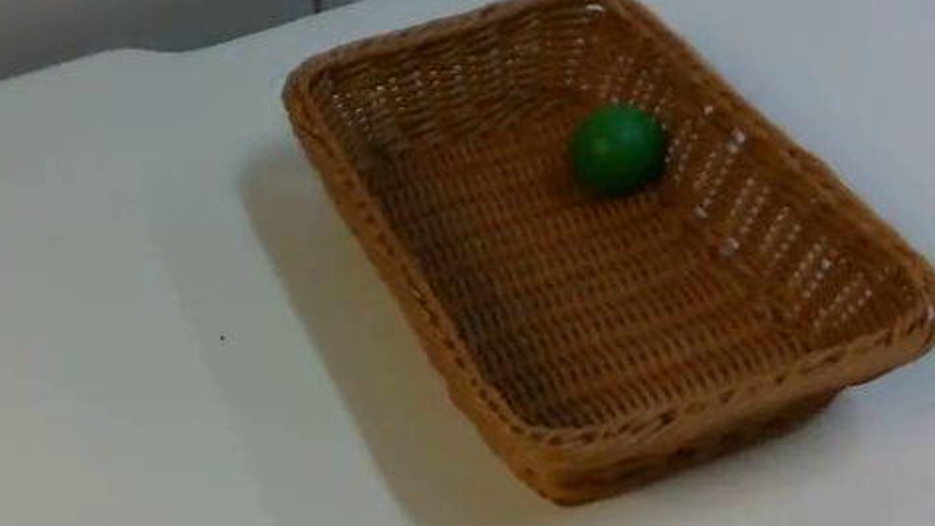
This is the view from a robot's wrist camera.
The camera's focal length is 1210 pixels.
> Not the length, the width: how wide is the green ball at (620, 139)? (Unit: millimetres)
45 millimetres
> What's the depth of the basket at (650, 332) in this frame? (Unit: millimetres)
560 millimetres
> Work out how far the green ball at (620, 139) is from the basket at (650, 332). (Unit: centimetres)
10.4 centimetres
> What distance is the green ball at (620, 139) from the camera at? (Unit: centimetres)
60.0 centimetres
